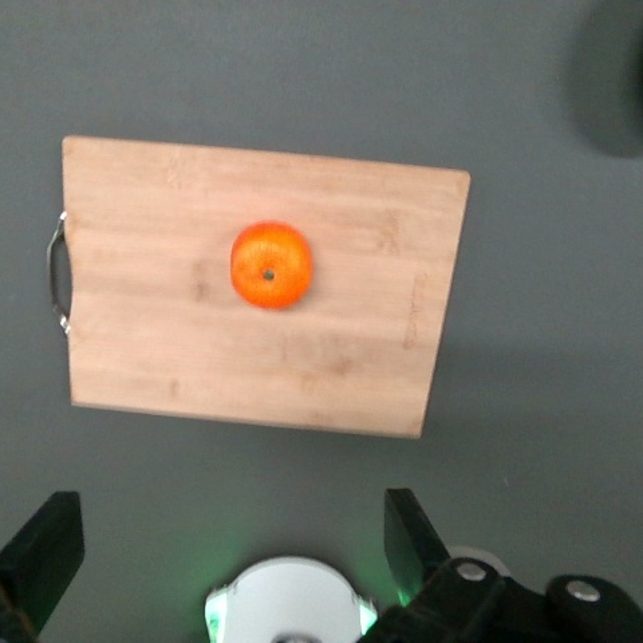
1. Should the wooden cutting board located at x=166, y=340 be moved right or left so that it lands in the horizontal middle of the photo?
Right.
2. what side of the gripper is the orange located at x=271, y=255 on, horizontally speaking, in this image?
Right.
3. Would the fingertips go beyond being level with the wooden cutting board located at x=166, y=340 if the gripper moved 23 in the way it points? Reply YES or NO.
YES.
